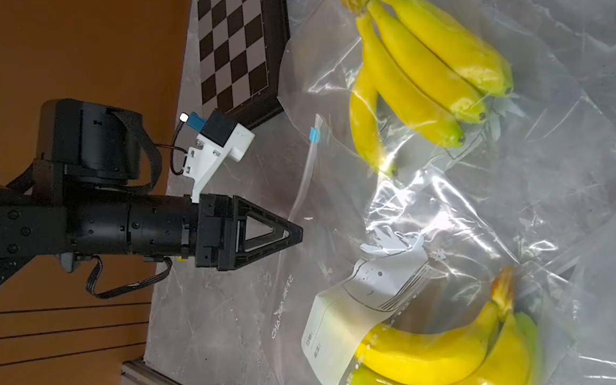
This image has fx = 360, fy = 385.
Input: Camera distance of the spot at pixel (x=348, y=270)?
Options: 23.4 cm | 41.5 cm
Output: 41.5 cm
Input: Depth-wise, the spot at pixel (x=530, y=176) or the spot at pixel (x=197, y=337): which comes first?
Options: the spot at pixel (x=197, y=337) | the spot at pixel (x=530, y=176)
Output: the spot at pixel (x=530, y=176)
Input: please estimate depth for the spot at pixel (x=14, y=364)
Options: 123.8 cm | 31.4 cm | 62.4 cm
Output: 62.4 cm
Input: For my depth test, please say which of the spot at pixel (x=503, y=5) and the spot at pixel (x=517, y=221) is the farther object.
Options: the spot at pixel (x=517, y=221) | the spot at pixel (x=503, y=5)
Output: the spot at pixel (x=503, y=5)
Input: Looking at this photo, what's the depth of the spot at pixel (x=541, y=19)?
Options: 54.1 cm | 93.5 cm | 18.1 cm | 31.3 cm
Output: 31.3 cm
